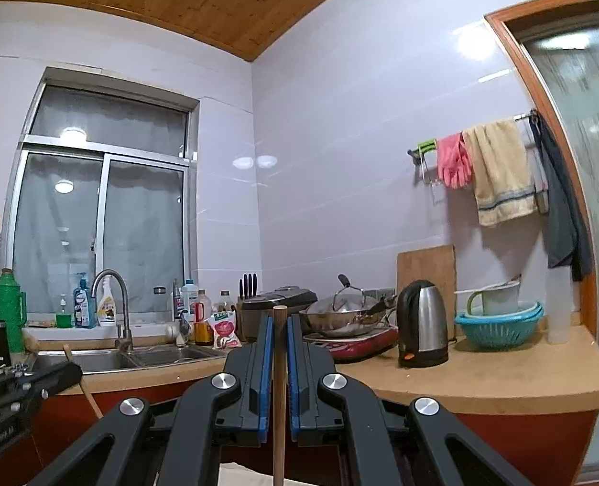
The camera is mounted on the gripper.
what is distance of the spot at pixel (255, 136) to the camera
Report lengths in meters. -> 2.014 meters
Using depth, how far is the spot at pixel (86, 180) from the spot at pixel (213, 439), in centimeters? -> 181.4 centimeters
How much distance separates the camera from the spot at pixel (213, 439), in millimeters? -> 64 millimeters
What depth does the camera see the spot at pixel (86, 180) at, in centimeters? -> 135.5 centimeters
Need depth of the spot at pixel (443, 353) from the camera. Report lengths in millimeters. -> 695 millimeters
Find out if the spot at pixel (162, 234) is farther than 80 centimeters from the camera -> yes
